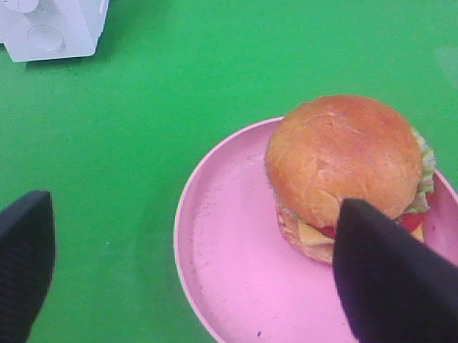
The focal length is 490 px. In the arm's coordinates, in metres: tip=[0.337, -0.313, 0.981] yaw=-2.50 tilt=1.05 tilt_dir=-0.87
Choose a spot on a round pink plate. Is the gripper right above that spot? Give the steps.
Round pink plate: pixel (227, 262)
Spot straight below the gripper: below the picture
Offset right in the picture ≈ 0.001 m
Offset up in the picture ≈ 0.084 m
Picture right, in the arm's axes = (cos(yaw), sin(yaw)) = (cos(-2.50), sin(-2.50)) = (-0.801, -0.598)
Picture up, in the arm's axes = (-sin(yaw), cos(yaw)) = (0.598, -0.801)
Move = offset right × picture right + offset up × picture up = 0.001 × (-0.801, -0.598) + 0.084 × (0.598, -0.801) = (0.049, -0.068) m
Target = tip + move = (0.337, -0.313) + (0.049, -0.068) = (0.386, -0.381) m
Distance to move = √(0.049² + (-0.068)²) = 0.084 m
Lined up (within 0.02 m)? 0.084 ≥ 0.02, so no
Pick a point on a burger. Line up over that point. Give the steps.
Burger: pixel (341, 159)
Spot straight below the gripper: below the picture
Offset right in the picture ≈ 0.075 m
Offset up in the picture ≈ 0.107 m
Picture right, in the arm's axes = (cos(yaw), sin(yaw)) = (cos(-2.50), sin(-2.50)) = (-0.801, -0.598)
Picture up, in the arm's axes = (-sin(yaw), cos(yaw)) = (0.598, -0.801)
Move = offset right × picture right + offset up × picture up = 0.075 × (-0.801, -0.598) + 0.107 × (0.598, -0.801) = (0.004, -0.131) m
Target = tip + move = (0.337, -0.313) + (0.004, -0.131) = (0.341, -0.444) m
Distance to move = √(0.004² + (-0.131)²) = 0.131 m
Already lined up (within 0.02 m)? 0.131 ≥ 0.02, so no
